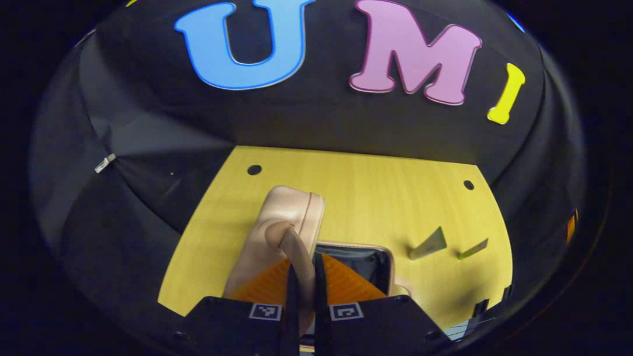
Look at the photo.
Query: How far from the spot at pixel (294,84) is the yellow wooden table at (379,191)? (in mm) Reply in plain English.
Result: About 453 millimeters apart.
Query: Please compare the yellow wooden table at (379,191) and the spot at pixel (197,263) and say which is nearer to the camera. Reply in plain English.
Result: The spot at pixel (197,263) is nearer.
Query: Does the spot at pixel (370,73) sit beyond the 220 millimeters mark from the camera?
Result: yes
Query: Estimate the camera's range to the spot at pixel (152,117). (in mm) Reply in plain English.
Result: Estimated at 455 millimeters.
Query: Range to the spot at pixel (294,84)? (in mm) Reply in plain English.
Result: Somewhere near 437 millimeters.
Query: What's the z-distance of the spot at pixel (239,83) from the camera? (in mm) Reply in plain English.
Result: Roughly 414 millimeters from the viewpoint.
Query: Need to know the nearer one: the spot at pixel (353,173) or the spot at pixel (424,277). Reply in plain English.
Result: That would be the spot at pixel (424,277).
